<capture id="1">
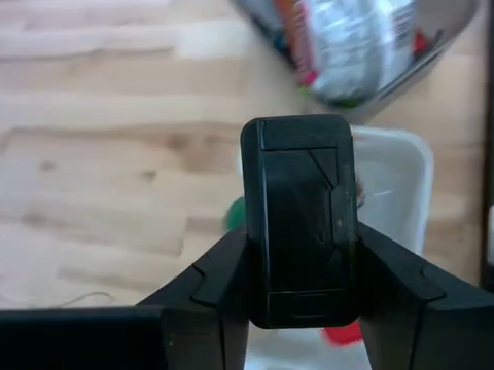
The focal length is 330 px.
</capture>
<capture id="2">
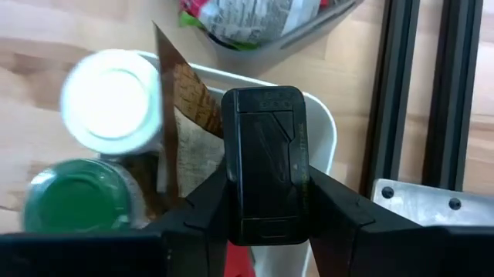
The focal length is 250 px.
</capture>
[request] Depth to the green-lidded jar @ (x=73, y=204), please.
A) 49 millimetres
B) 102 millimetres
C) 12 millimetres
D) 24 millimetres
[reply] B
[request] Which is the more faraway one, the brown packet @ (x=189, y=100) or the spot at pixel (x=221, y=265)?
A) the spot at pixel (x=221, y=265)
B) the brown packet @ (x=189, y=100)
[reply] B
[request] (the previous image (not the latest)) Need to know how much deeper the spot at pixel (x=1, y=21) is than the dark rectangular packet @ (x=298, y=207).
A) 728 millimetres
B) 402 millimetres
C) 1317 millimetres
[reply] B
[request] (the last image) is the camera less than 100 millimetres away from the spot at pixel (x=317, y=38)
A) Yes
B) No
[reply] B
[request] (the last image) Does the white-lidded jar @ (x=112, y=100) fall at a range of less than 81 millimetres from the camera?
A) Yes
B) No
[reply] B
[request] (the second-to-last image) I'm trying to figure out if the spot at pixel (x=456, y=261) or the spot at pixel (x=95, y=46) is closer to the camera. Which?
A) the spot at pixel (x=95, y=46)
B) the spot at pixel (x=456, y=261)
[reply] B
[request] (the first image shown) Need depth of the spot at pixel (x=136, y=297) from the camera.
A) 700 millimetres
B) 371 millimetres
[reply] B
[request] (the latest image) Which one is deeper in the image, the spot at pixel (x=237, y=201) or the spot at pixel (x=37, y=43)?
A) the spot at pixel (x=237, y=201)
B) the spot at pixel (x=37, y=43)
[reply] B
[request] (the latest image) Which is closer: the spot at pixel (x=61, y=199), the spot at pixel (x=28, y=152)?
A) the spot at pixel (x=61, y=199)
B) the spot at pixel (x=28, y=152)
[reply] A
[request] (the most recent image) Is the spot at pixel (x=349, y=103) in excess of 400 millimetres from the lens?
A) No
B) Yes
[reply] A
